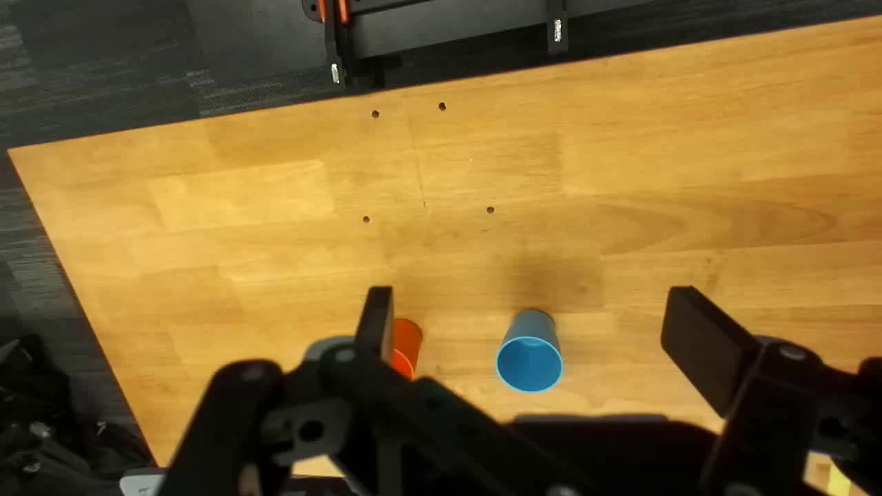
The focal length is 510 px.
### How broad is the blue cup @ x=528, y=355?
73 millimetres.

